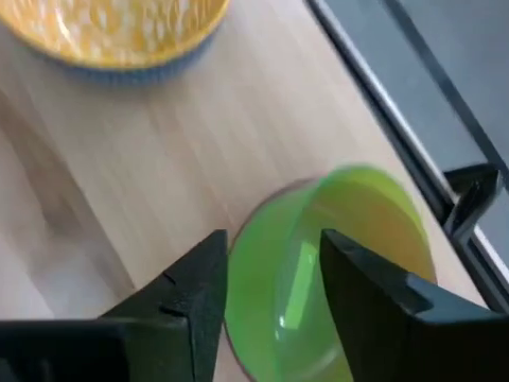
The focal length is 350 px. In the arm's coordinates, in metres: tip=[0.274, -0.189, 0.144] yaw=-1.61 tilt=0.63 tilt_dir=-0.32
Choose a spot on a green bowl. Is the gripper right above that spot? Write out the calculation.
Green bowl: pixel (268, 273)
Going straight down, the gripper lands at: (252, 258)
Offset right in the picture ~ 0.006 m
Offset up in the picture ~ -0.006 m
Picture right, in the arm's axes = (cos(yaw), sin(yaw)) = (cos(-1.61), sin(-1.61)) = (-0.039, -0.999)
Picture up, in the arm's axes = (-sin(yaw), cos(yaw)) = (0.999, -0.039)
Move = offset right * picture right + offset up * picture up = 0.006 * (-0.039, -0.999) + (-0.006) * (0.999, -0.039) = (-0.006, -0.006) m
New position = tip + move = (0.274, -0.189) + (-0.006, -0.006) = (0.268, -0.195) m
Length of the move = sqrt((-0.006)**2 + (-0.006)**2) = 0.008 m
Lined up (within 0.02 m)? 0.008 < 0.02, so yes
